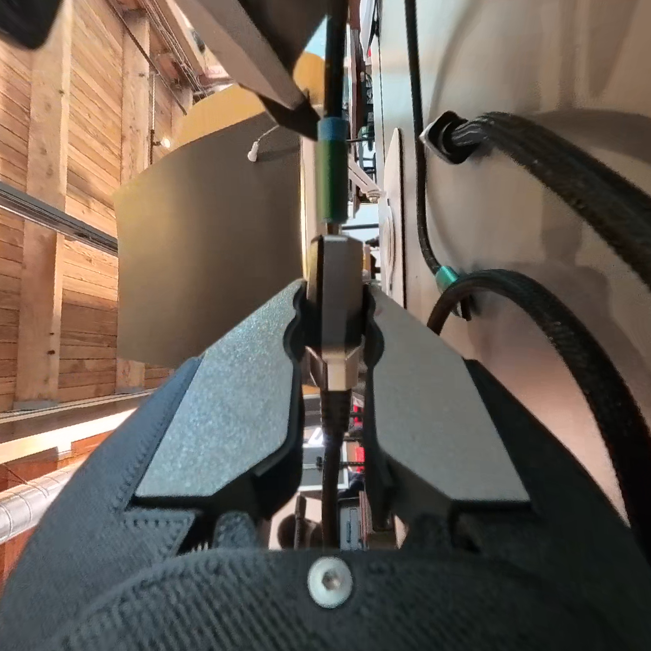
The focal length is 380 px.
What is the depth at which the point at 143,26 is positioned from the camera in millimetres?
4566

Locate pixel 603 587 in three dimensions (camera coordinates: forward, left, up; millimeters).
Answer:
(52, -39, -37)

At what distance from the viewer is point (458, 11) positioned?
178 millimetres

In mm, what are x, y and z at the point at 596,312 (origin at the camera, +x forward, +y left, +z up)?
(86, -64, 3)

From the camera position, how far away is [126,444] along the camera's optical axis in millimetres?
74

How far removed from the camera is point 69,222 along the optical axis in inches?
118.50

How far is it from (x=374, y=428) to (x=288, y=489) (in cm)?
2.2

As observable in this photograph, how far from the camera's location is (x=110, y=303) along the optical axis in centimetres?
418.9

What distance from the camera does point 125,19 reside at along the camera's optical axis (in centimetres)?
456.1

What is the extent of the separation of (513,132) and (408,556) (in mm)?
103

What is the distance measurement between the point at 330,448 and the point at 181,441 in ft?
0.210

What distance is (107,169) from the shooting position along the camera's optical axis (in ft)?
13.800

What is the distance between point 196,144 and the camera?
46.0 centimetres

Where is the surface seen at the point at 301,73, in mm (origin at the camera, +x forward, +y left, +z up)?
(355, 22, 240)

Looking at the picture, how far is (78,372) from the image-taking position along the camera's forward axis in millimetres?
3685

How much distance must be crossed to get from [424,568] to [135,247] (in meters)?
0.639

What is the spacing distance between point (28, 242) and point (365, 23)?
3.508 meters
